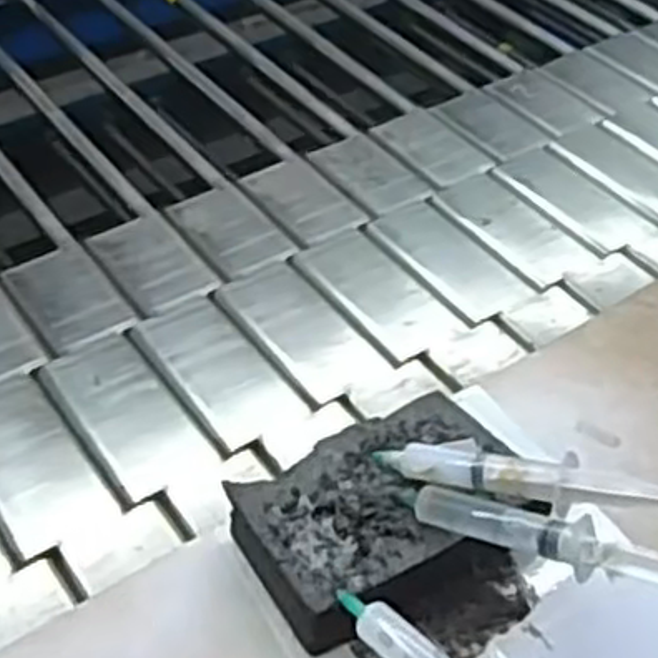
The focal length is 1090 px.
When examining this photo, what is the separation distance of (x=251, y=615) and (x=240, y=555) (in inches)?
1.28

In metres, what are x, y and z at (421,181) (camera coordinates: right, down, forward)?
(0.072, -0.114, 0.839)

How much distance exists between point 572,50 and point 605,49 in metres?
0.034

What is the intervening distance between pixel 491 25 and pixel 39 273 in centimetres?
56.5

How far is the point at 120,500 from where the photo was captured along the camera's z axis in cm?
61.0

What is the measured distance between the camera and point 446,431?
0.540 meters

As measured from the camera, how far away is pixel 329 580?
0.480m

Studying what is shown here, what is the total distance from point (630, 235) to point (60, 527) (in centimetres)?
45.4

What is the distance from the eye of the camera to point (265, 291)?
0.743 m

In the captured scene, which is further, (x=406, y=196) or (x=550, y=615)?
(x=406, y=196)

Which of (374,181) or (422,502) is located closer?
(422,502)

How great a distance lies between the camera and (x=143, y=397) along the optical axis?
0.667 m

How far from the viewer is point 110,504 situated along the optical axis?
0.608 m

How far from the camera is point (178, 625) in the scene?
1.619 ft

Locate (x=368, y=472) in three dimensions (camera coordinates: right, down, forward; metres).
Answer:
(0.019, 0.068, 0.522)

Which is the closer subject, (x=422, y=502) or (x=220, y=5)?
(x=422, y=502)

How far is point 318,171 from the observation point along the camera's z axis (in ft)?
2.765

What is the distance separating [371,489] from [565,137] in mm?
479

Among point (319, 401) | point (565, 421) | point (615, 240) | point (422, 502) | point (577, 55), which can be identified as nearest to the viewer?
point (422, 502)

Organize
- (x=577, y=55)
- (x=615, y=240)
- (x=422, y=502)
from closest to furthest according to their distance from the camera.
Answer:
(x=422, y=502) → (x=615, y=240) → (x=577, y=55)

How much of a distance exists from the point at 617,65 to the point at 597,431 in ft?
1.687

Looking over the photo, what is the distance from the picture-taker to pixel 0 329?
2.310 ft

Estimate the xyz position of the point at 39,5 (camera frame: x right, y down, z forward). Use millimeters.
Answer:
(-278, -309, 1031)
